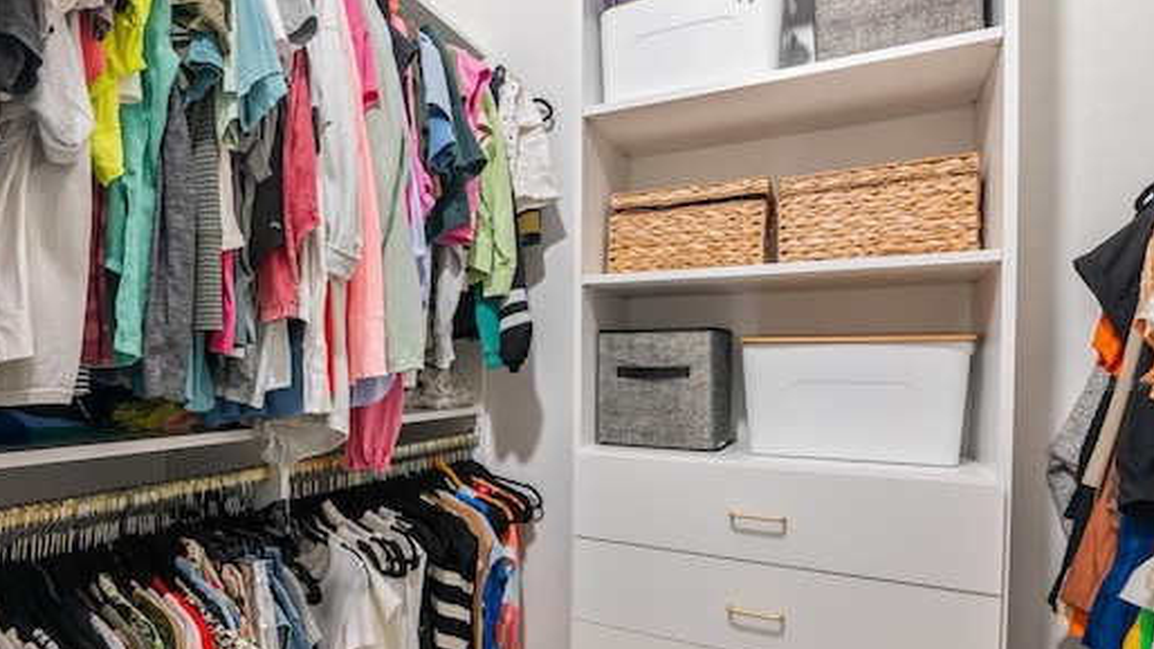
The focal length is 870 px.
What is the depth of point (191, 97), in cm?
114.4
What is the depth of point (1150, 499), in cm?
124.3
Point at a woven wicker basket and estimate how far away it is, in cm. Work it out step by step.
Position in the image: (881, 209)
Opposite edges: (780, 223), (977, 198)
Size in pixels = √((977 − 780)² + (223 − 198)²) = 199 px
True size ≈ 33.6 cm
Distance from the camera = focal length × true size / size in pixels = 870 × 33.6 / 199 = 146.9 cm
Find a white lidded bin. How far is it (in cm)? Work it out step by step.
Position in the image: (858, 396)
Opposite edges: (746, 394), (964, 398)
Size in pixels = √((964 − 746)² + (398 − 394)²) = 218 px
True size ≈ 37.4 cm
Distance from the camera = focal length × true size / size in pixels = 870 × 37.4 / 218 = 149.3 cm
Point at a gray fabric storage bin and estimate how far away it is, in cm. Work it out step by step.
Position in the image: (665, 389)
Opposite edges: (596, 389), (728, 389)
Size in pixels = 728 − 596 = 132 px
True size ≈ 25.4 cm
Distance from the camera = focal length × true size / size in pixels = 870 × 25.4 / 132 = 167.4 cm
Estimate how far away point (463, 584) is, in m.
1.728
